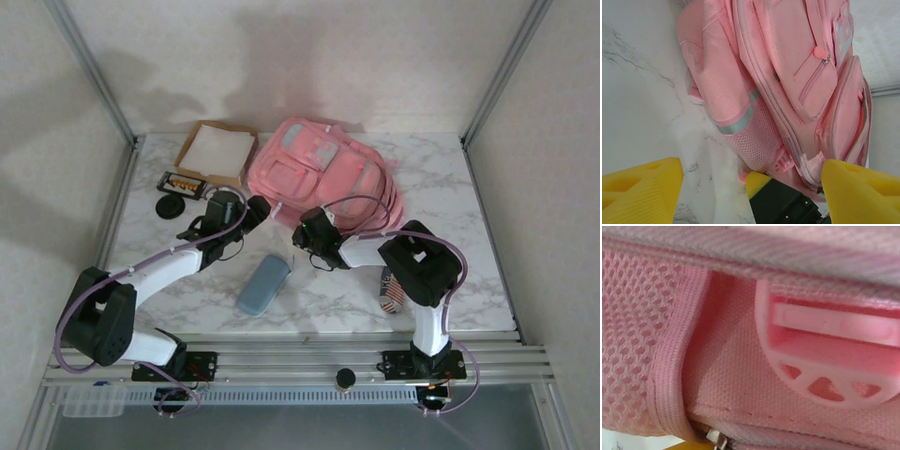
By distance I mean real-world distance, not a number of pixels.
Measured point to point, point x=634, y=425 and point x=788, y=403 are 3.9 centimeters apart.
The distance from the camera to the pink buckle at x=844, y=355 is 5.9 centimeters.
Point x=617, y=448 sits 13.8 centimeters from the camera.
